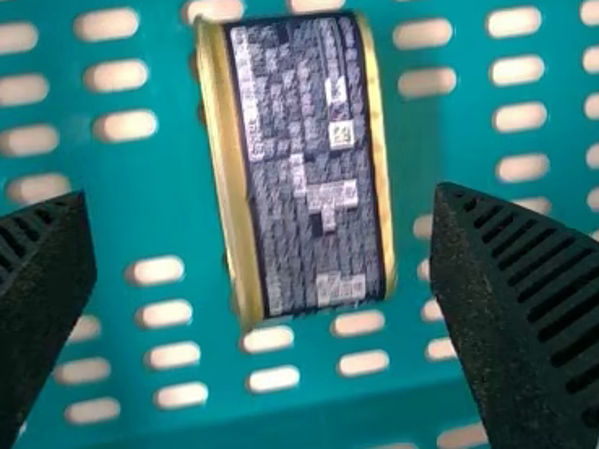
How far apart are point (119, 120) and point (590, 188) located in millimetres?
185

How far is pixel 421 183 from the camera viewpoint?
245 millimetres

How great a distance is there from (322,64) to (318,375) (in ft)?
0.44

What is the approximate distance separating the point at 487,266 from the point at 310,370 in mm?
166

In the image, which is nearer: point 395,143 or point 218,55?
point 218,55

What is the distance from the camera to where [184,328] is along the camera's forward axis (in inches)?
9.82

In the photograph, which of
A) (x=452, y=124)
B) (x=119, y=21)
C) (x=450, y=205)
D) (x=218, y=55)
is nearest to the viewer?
(x=450, y=205)

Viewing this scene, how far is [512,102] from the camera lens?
0.24 meters

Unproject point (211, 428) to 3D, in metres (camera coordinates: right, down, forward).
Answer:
(-0.035, 0.081, 0.257)

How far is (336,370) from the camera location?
260 mm

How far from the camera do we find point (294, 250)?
7.60 inches

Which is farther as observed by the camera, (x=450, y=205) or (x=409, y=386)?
(x=409, y=386)

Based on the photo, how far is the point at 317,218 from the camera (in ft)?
0.63

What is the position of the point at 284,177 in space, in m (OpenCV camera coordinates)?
(-0.004, -0.014, 0.187)

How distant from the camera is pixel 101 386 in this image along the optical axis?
0.830ft

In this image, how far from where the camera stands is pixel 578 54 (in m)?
0.24

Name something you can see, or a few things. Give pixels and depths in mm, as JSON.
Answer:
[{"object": "can", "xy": [309, 162], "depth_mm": 187}]

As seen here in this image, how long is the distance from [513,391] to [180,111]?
168 millimetres
